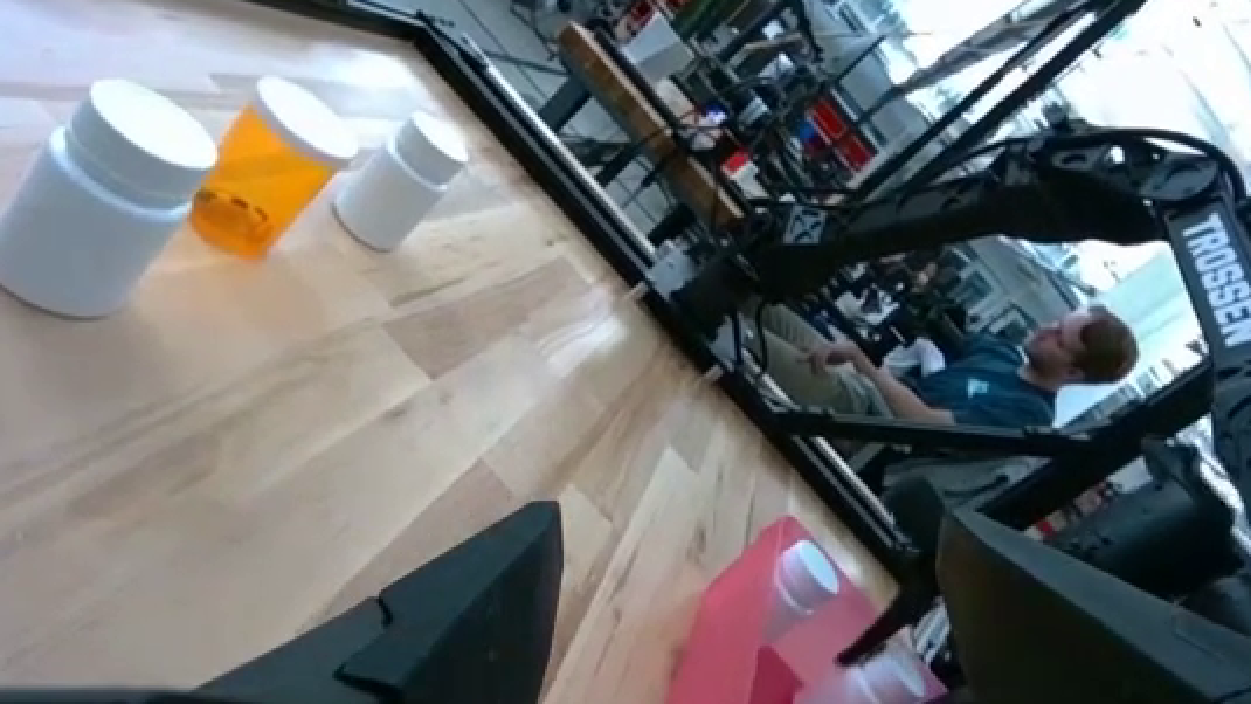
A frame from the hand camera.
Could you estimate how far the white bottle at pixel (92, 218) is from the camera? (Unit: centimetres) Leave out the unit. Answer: 22.6
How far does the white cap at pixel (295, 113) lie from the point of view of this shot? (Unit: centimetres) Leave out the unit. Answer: 31.0
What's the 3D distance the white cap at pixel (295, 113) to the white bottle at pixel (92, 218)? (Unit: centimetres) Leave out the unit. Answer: 10.7
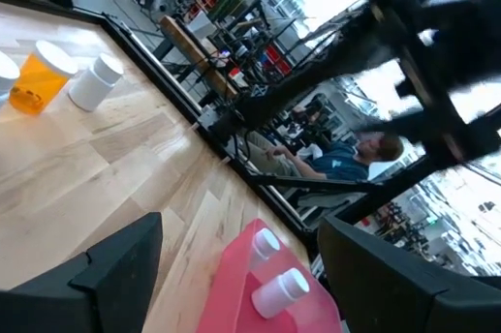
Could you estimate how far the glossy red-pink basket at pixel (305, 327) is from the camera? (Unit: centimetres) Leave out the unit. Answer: 46.7
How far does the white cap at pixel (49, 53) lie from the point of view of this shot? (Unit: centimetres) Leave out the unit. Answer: 31.0
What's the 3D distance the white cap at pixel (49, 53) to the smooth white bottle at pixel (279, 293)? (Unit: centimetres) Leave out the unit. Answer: 38.2
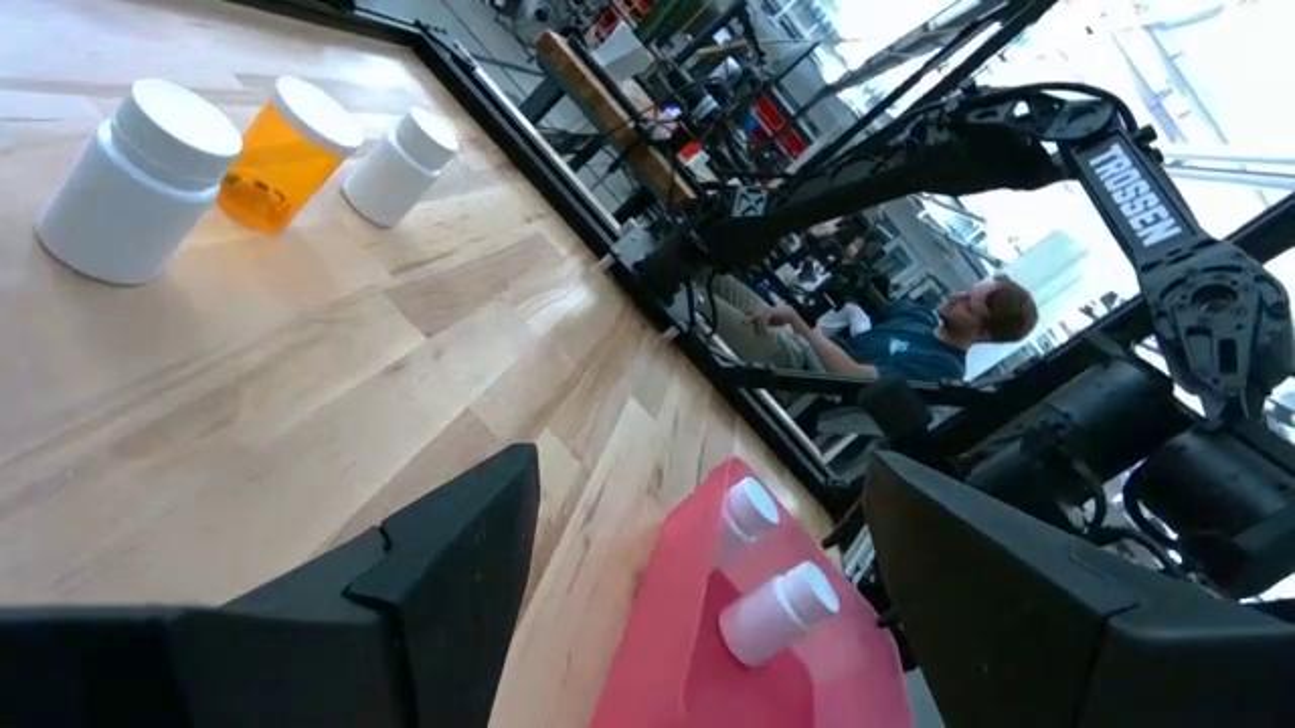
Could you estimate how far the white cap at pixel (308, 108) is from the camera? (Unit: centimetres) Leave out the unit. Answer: 30.9
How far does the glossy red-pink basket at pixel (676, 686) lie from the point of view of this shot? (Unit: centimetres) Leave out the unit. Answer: 24.9
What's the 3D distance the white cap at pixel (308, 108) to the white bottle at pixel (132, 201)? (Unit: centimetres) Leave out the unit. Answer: 10.7
